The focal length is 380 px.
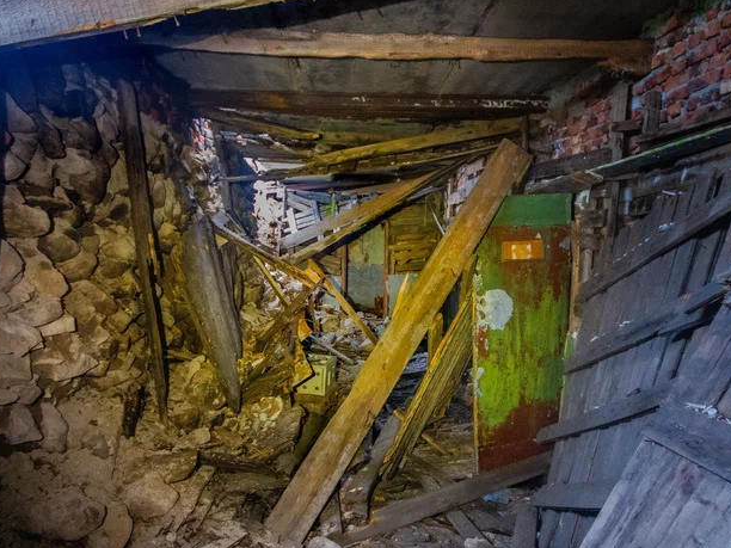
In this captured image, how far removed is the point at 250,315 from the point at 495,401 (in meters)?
2.45

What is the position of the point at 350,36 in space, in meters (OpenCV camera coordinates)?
(-0.09, -1.45, 2.27)

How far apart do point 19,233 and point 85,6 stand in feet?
4.78

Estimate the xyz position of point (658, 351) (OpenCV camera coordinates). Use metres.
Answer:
(1.58, 0.41, 2.10)

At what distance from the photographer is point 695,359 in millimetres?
1693

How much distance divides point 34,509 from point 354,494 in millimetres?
1896

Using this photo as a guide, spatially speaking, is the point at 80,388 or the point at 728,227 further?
the point at 80,388

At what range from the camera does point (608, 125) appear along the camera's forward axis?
9.17 feet

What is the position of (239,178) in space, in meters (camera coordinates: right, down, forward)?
(-1.48, -1.13, 4.45)

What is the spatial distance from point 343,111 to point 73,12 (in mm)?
2473

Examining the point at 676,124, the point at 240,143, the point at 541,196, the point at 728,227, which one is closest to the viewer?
the point at 728,227

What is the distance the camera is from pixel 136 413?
8.98 feet

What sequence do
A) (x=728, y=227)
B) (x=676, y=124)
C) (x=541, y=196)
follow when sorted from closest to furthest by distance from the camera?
(x=728, y=227)
(x=676, y=124)
(x=541, y=196)

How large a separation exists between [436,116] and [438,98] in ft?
1.02

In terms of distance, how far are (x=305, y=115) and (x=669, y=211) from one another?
3.06 metres

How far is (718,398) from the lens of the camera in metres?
1.51

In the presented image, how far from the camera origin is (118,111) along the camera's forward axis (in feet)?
8.92

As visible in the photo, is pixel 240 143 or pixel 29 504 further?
pixel 240 143

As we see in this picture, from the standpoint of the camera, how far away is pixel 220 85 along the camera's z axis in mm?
3136

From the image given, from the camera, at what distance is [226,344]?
3.30 metres

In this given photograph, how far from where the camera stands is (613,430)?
224 centimetres

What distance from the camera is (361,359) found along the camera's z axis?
5408mm

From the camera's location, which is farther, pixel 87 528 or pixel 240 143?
pixel 240 143
